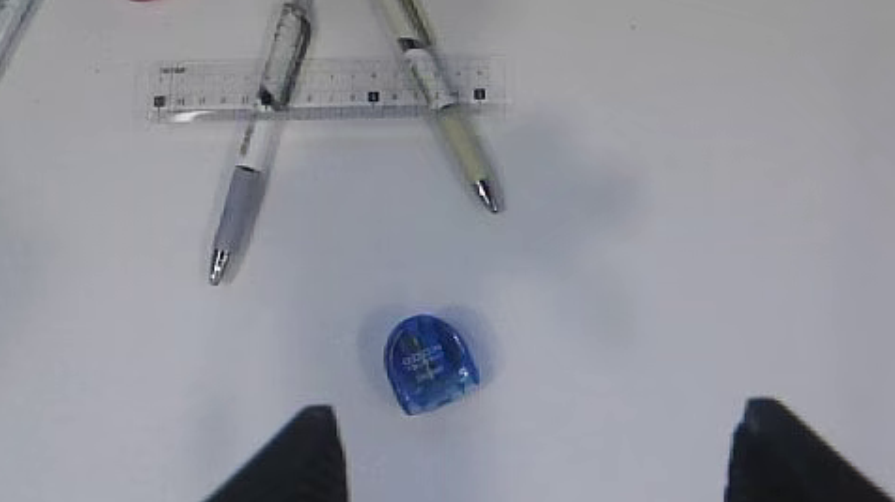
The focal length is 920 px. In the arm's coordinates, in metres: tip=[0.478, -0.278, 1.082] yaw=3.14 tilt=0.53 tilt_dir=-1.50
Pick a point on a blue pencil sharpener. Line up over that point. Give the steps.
Blue pencil sharpener: pixel (429, 363)
Spot straight below the gripper: (548, 360)
Error right in the image ≈ -0.051 m
Error up in the image ≈ 0.000 m
Image right, in the arm's axes = (cos(yaw), sin(yaw)) = (cos(3.14), sin(3.14)) = (-1.000, 0.002)
Image up, in the arm's axes = (-sin(yaw), cos(yaw)) = (-0.002, -1.000)
Move = error right · image right + error up · image up = -0.051 · (-1.000, 0.002) + 0.000 · (-0.002, -1.000) = (0.051, 0.000) m
Goal = tip + move = (0.478, -0.278) + (0.051, 0.000) = (0.529, -0.278) m
Distance to move = √(0.051² + 0.000²) = 0.051 m
Lined up to begin with (within 0.02 m)? 0.051 ≥ 0.02, so no
